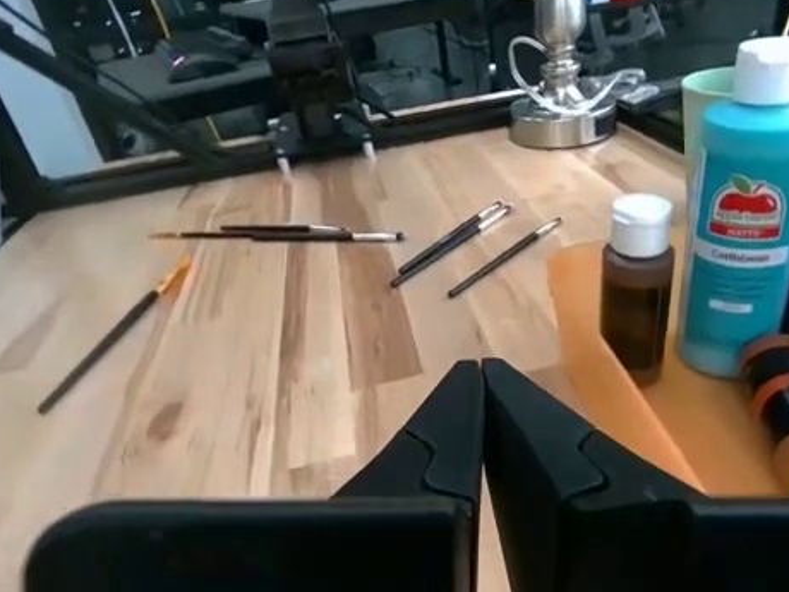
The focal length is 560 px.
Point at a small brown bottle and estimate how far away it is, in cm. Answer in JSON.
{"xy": [638, 256], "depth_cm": 25.9}
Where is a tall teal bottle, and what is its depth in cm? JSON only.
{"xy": [764, 129], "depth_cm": 22.4}
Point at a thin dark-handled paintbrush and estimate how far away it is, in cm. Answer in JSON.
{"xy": [174, 280], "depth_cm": 47.5}
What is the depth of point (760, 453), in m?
0.252
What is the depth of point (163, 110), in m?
0.957
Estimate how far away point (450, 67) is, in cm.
368.4
